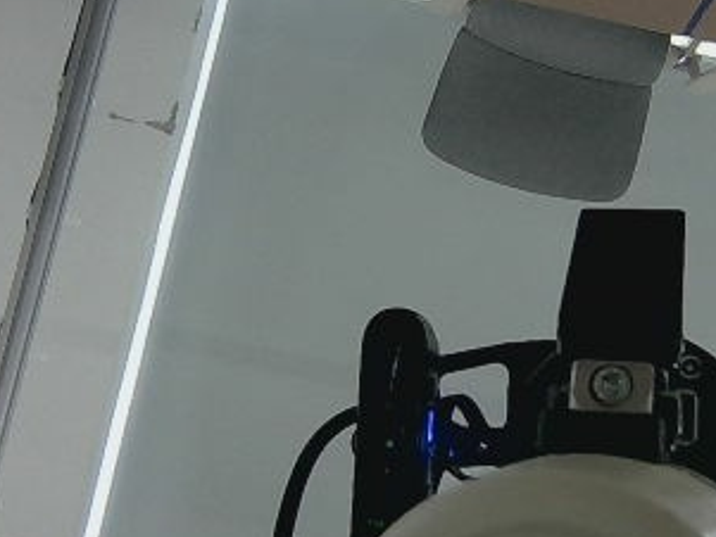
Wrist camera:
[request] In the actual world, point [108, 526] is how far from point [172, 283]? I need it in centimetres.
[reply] About 55.4 cm.
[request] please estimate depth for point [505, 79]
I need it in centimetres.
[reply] About 211.4 cm from the camera.
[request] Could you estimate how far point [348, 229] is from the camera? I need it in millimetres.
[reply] It's about 2520 mm away.
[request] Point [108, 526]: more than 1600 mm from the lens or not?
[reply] Yes
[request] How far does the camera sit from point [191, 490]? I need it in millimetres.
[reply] 2497 mm from the camera.
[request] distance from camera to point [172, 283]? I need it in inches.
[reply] The depth is 100.1 in.
